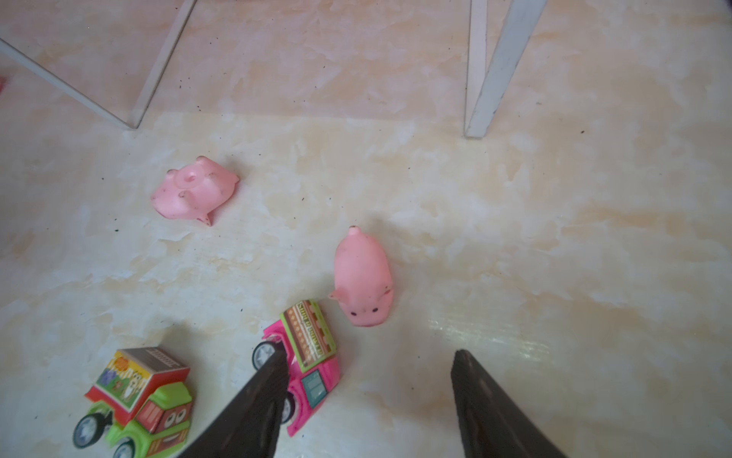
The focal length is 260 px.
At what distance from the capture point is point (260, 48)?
0.752 ft

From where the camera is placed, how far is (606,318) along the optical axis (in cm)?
13.1

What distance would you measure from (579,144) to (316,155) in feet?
0.564

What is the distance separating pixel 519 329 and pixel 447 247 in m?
0.054

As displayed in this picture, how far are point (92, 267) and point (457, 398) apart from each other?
0.841 feet

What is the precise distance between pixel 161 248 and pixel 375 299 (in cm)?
16.4

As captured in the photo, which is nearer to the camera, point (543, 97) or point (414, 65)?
point (543, 97)

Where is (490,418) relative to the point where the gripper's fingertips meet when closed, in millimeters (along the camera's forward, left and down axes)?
(-27, -33, -1)

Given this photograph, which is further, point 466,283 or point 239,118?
point 239,118

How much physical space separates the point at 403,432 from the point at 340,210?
121mm

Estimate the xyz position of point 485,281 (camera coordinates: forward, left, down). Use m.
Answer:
(0.145, -0.066, 0.034)

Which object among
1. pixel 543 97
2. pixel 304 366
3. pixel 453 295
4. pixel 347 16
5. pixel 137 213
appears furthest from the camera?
pixel 347 16

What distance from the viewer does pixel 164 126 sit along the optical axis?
0.219 m

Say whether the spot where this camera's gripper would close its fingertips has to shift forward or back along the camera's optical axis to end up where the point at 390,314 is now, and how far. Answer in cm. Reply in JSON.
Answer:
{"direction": "forward", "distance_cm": 5.3}

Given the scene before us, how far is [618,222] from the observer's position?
0.143m

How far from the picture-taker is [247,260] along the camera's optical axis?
0.172 meters

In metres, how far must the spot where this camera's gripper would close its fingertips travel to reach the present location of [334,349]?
0.048

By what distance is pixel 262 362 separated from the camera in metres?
0.123

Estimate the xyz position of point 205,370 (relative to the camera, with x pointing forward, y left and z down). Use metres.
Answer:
(0.154, 0.099, 0.086)

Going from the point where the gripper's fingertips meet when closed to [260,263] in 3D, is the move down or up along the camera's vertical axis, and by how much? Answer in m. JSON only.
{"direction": "up", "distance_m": 0.022}

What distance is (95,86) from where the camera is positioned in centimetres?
24.8

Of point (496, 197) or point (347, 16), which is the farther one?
point (347, 16)

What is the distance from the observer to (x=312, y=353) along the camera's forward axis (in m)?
0.124

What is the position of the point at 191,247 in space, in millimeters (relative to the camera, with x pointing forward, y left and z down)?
(181, 126, 20)

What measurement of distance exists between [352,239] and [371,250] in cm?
1.2

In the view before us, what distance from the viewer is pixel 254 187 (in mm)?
187

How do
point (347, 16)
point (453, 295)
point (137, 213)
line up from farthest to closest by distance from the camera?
point (347, 16) → point (137, 213) → point (453, 295)
